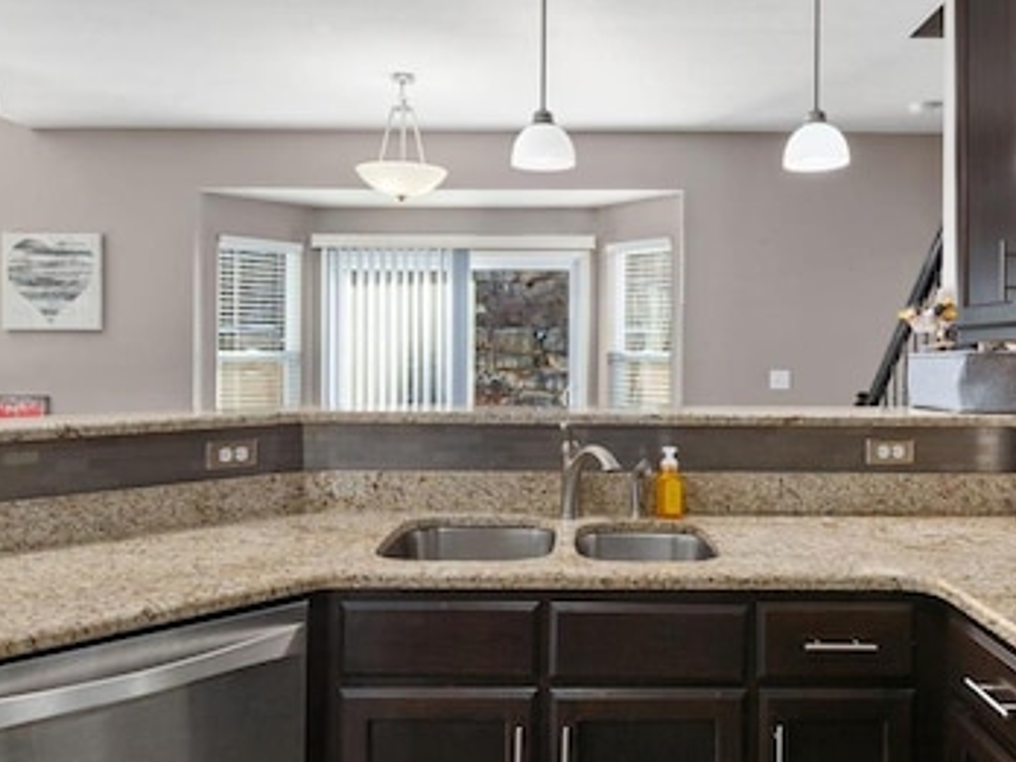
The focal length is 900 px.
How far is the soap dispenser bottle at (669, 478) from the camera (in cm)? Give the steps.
Edge pixels: (667, 445), (670, 519)
Real size: about 19.4 cm
Size in the image = sqrt((670 - 667)^2 + (519 - 445)^2) = 74 px
Depth = focal length * real size / size in the image = 900 * 19.4 / 74 = 235.9 cm
